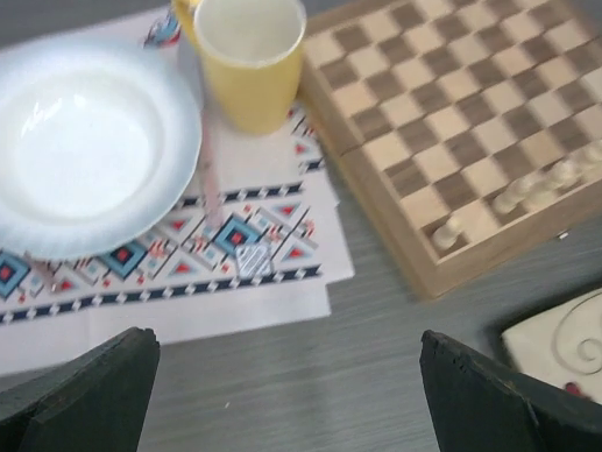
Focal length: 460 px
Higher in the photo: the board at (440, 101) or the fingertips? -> The board at (440, 101) is higher in the photo.
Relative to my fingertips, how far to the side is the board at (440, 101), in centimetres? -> My estimate is 13.3 centimetres to the right.
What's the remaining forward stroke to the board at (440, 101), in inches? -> Something like 11.8 inches.
